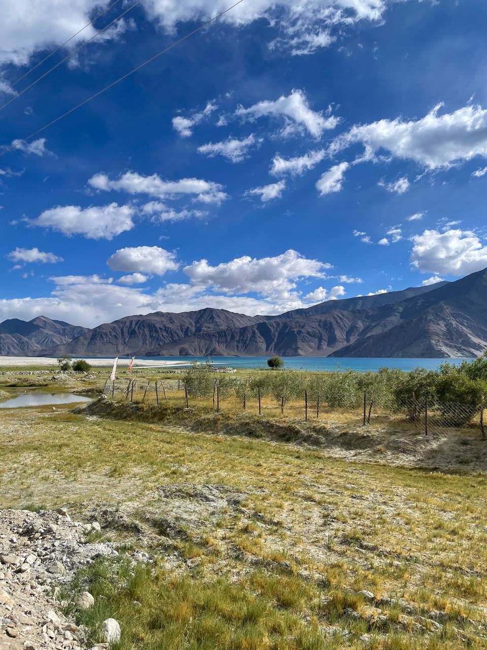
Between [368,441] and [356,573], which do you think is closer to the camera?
[356,573]

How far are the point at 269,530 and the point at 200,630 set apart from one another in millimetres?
4829

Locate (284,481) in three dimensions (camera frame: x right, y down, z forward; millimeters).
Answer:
(1943, 7331, 16266)

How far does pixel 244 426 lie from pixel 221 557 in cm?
2320

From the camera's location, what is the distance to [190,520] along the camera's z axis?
10.6m

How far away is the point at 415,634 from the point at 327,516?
19.6 ft

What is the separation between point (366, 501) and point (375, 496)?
1109mm

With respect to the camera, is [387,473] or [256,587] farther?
[387,473]

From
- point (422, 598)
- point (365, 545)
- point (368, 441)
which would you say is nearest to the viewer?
point (422, 598)

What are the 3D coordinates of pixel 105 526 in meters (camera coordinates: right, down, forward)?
(-4.02, 5.84, 10.05)

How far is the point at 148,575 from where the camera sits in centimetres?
743

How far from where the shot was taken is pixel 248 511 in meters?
11.5

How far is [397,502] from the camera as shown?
13664mm

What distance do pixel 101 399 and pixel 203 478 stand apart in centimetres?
3505

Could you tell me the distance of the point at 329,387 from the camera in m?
39.4

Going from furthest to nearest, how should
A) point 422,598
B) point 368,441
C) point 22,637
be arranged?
point 368,441
point 422,598
point 22,637

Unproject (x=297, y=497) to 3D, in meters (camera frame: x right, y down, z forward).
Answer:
(2.13, 6.80, 13.62)

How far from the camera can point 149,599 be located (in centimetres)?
655

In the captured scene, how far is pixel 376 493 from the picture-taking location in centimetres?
1494

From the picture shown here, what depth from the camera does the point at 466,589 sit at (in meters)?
7.41

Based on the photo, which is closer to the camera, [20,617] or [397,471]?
[20,617]

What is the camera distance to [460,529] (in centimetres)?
1102

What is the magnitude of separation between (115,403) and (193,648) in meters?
41.6
